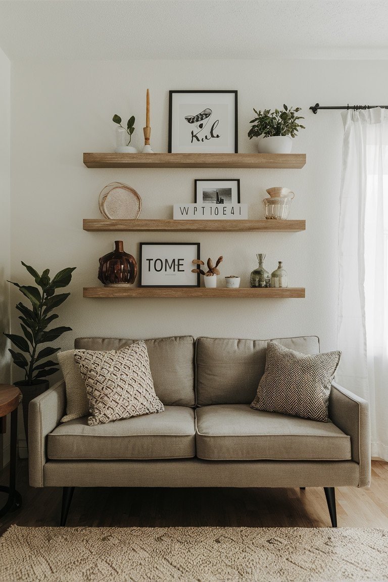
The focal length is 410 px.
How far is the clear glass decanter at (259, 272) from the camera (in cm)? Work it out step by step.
Edges: (260, 253), (260, 288)
Actual span ~ 24.0 cm
Span in the image = 288 - 253 = 35 px
Depth = focal length * actual span / span in the image = 410 * 24.0 / 35 = 281.1 cm
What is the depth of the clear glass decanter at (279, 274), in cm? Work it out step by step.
Edges: (279, 260), (279, 288)
Actual span ~ 18.8 cm
Span in the image = 288 - 260 = 28 px
Depth = focal length * actual span / span in the image = 410 * 18.8 / 28 = 275.3 cm
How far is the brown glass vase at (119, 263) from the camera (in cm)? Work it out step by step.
Edges: (117, 240), (117, 285)
Actual span ~ 30.4 cm
Span in the image = 285 - 240 = 45 px
Depth = focal length * actual span / span in the image = 410 * 30.4 / 45 = 277.0 cm
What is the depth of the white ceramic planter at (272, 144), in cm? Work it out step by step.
Edges: (256, 144), (292, 144)
Actual span ~ 24.4 cm
Span in the image = 292 - 256 = 36 px
Depth = focal length * actual span / span in the image = 410 * 24.4 / 36 = 277.9 cm
